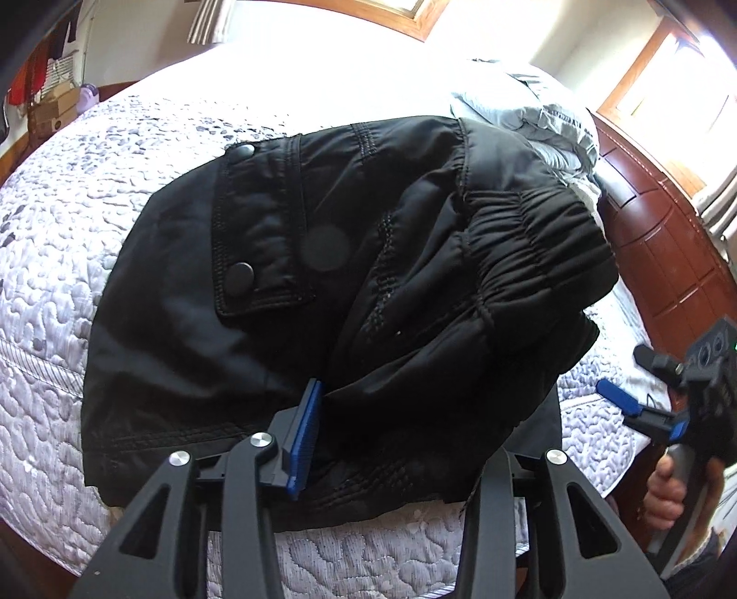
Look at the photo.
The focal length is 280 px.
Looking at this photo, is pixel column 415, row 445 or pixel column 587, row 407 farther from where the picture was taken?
Pixel column 587, row 407
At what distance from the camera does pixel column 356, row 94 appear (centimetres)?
About 73.6 cm
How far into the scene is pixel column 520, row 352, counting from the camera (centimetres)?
About 7.5 cm
